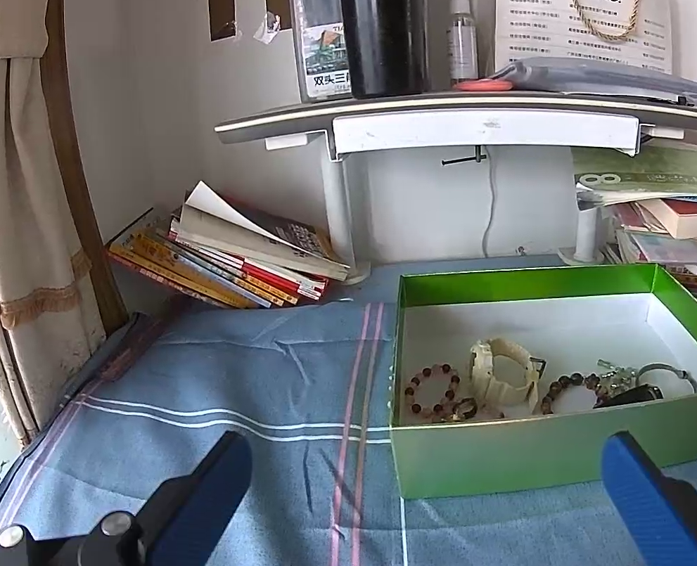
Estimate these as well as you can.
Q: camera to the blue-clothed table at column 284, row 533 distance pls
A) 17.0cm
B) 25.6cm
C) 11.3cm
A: B
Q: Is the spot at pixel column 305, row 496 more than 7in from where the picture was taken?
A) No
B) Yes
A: B
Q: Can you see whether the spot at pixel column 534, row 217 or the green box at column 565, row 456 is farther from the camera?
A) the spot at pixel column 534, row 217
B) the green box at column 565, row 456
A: A
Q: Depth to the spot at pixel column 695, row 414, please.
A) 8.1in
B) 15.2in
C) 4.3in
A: A
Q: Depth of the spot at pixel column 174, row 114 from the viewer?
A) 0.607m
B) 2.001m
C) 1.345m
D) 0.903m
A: A
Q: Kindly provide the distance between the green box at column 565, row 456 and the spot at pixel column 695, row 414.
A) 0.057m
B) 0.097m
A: B
